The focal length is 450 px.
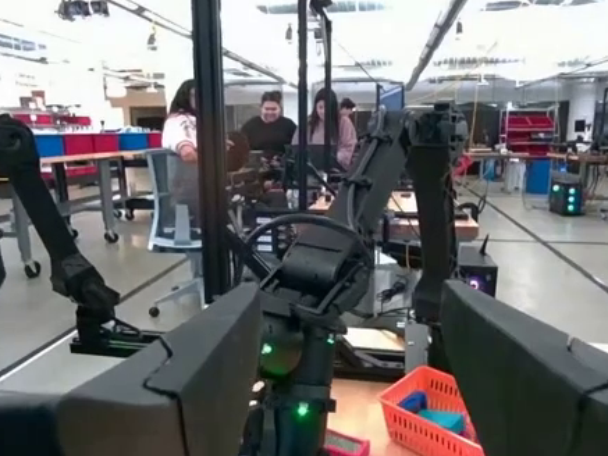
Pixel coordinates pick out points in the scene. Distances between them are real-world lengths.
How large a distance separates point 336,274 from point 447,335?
0.940 feet

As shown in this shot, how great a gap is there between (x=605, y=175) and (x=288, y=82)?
4.103 m

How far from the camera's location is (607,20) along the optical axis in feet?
15.725

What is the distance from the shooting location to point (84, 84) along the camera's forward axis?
198.28 inches

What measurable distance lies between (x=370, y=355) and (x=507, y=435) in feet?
2.259

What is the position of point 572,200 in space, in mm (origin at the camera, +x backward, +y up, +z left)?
(-5540, 337, -3352)

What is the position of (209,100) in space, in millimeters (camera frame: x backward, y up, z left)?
(-662, 186, 138)

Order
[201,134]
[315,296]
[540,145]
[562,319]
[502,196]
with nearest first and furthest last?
[315,296] < [201,134] < [562,319] < [540,145] < [502,196]

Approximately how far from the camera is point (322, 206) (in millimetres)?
2262

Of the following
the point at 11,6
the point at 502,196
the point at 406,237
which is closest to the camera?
the point at 406,237

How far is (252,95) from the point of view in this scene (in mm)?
5206

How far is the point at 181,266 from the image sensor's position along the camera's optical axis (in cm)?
396.4

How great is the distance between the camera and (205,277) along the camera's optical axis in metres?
0.719

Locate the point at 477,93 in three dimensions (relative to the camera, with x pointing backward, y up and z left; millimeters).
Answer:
(-5356, 1612, -2088)

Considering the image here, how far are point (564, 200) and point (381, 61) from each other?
288.6 cm

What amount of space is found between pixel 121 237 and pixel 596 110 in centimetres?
569.4

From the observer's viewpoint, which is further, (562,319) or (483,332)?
(562,319)

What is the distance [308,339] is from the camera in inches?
14.67

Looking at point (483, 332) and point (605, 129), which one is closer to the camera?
point (483, 332)

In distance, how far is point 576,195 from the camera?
551.1 centimetres

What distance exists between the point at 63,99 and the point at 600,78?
20.101 ft

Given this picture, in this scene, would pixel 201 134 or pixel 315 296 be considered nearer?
pixel 315 296

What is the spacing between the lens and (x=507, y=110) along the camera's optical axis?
5.480 m
